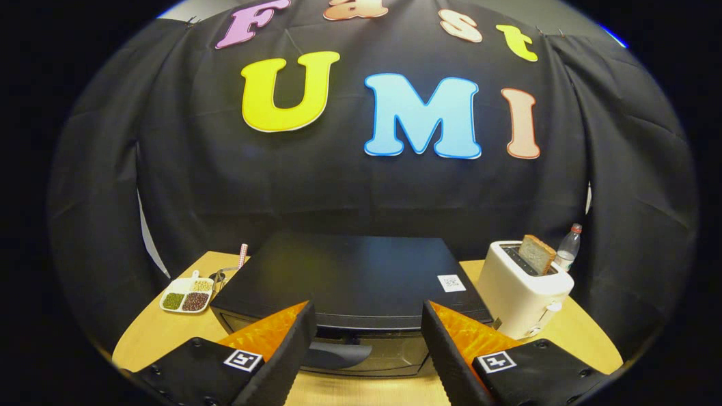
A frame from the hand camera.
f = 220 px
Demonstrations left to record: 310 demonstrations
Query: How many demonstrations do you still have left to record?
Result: There are 310 demonstrations left to record.
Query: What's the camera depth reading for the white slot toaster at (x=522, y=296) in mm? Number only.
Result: 258
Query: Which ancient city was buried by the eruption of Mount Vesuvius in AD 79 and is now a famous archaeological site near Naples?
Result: Pompeii was buried by the eruption of Mount Vesuvius in AD 79.
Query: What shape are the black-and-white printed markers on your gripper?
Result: Square
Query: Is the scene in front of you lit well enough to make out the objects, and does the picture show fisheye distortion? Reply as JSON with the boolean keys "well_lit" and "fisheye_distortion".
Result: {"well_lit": true, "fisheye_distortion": true}
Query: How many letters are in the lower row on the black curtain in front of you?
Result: Three letters
